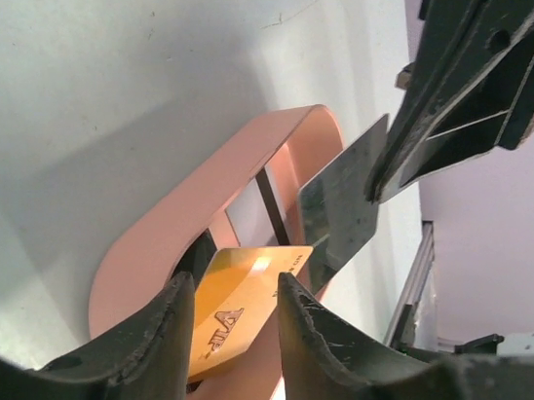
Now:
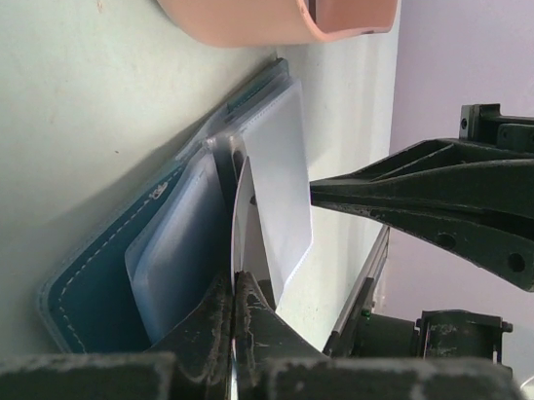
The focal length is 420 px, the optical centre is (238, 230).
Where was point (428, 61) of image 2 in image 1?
hidden
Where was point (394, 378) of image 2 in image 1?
on the gripper
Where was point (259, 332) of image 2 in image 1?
on the gripper
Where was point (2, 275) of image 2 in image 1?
out of view
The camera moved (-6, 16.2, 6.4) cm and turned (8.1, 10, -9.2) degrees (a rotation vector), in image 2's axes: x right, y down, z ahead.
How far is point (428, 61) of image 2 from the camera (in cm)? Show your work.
Same point in image 1: hidden, so can't triangulate
Estimated depth ≈ 62.5 cm
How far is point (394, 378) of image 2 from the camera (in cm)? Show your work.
Same point in image 1: it moves with the camera, so can't triangulate
Estimated depth ≈ 3.2 cm
